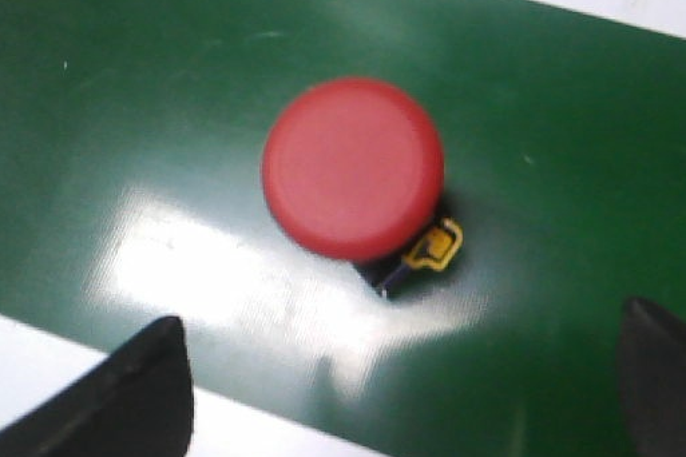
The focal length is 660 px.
What is the fingertip distance to the red button? A rough figure will do. Write numbers in words.
Answer:
Four centimetres
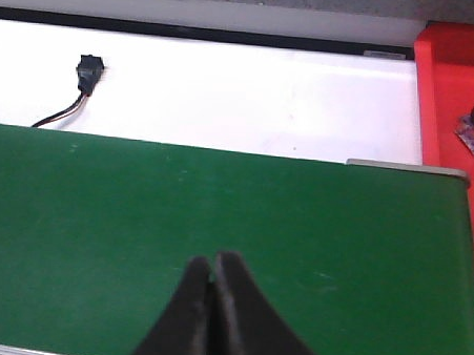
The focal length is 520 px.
What is the fingertip distance to the red tray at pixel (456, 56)? A rough figure will do. Write numbers in words.
Answer:
Forty-three centimetres
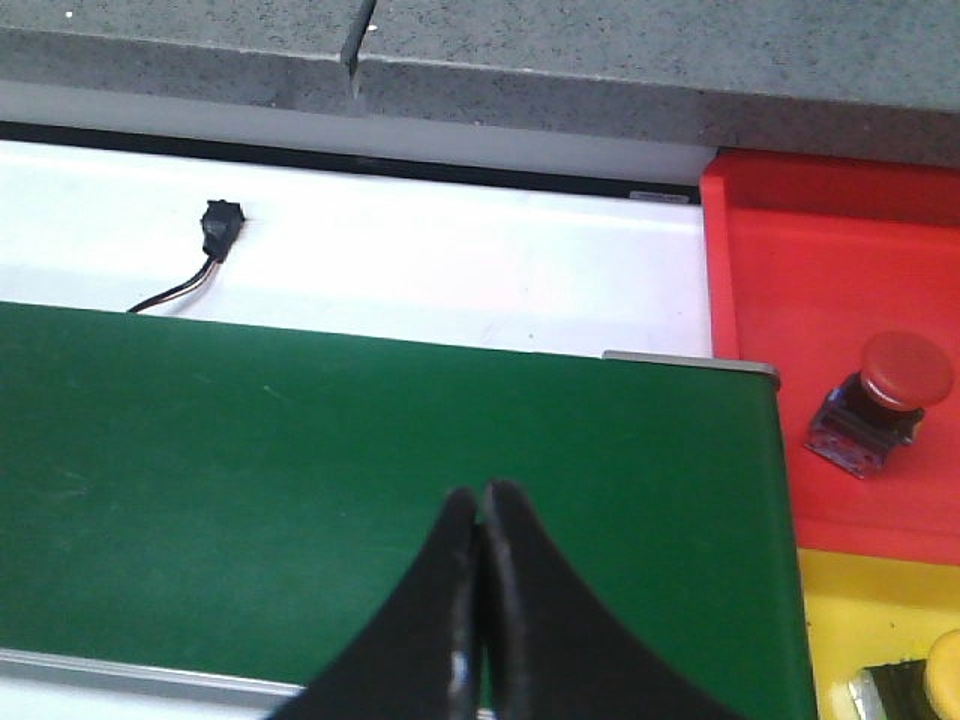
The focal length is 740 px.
What is the fingertip distance to the red button? A rough figure will do. Write numbers in words.
Answer:
Twenty-eight centimetres
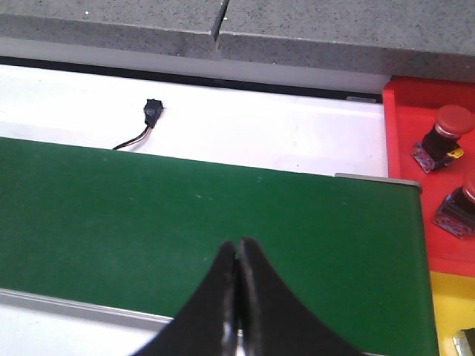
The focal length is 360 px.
What is the fingertip distance to the yellow tray at pixel (454, 291)? A rough figure will do. Write numbers in words.
Answer:
Thirty-one centimetres
